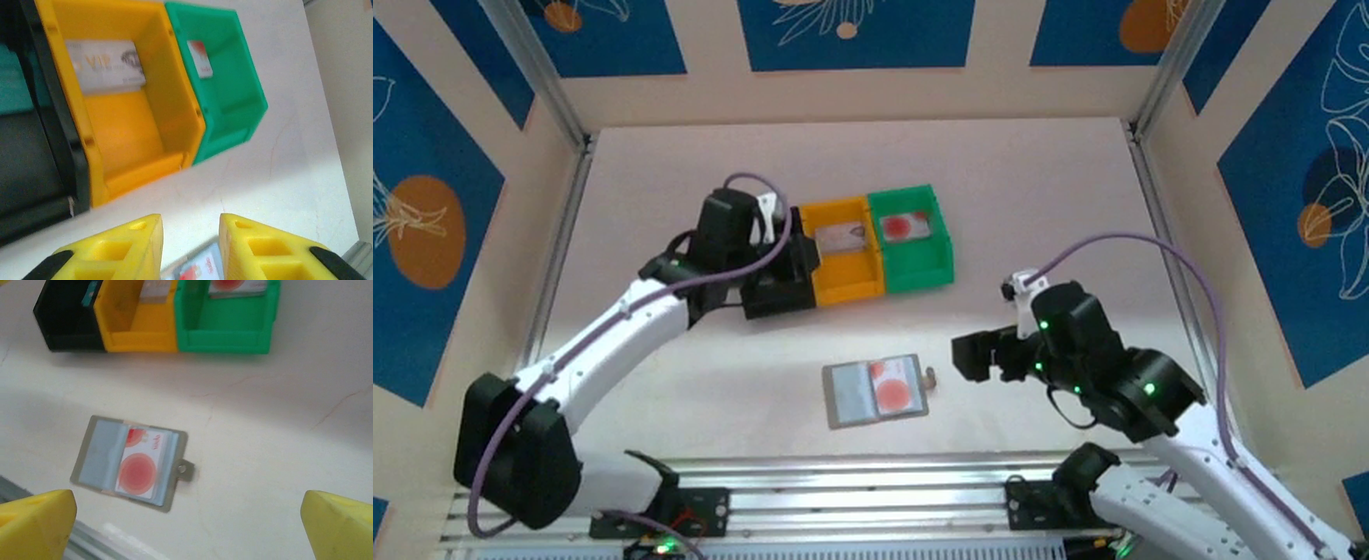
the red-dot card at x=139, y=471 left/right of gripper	Left
